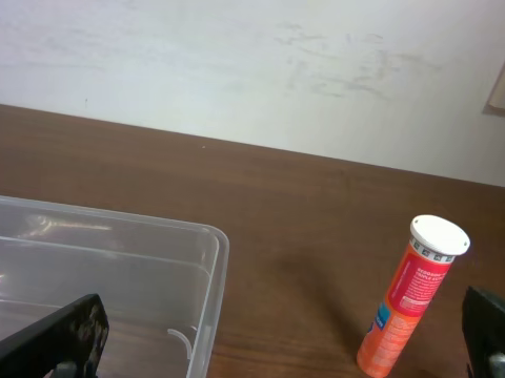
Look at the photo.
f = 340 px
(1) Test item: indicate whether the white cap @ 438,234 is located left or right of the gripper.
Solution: Right, judging by the image.
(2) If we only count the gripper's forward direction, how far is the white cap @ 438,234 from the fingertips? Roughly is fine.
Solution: Roughly 10 cm ahead of the tips.
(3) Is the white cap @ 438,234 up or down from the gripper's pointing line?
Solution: Move the gripper down.
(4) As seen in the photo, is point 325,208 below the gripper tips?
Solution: No.
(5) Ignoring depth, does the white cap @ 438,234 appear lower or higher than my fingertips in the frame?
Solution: In the frame, the white cap @ 438,234 appears higher than the fingertips.
